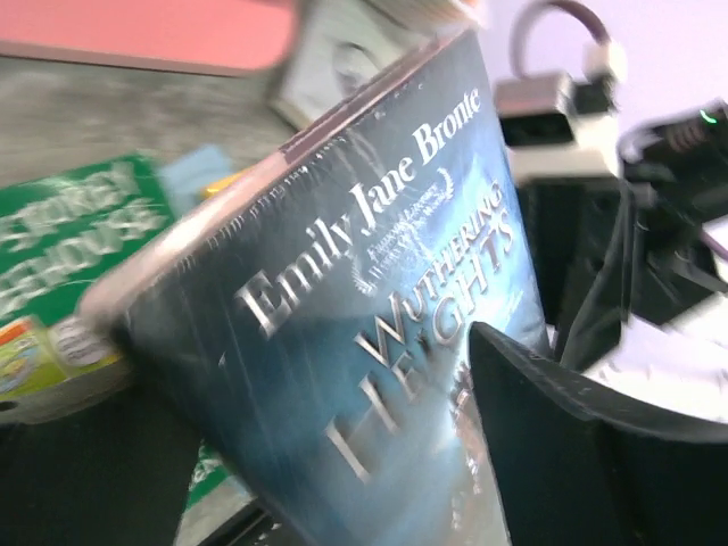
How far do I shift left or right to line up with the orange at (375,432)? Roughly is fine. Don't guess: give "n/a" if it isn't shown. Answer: n/a
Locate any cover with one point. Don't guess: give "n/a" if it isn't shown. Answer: (375,307)
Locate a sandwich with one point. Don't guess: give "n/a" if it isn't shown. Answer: n/a
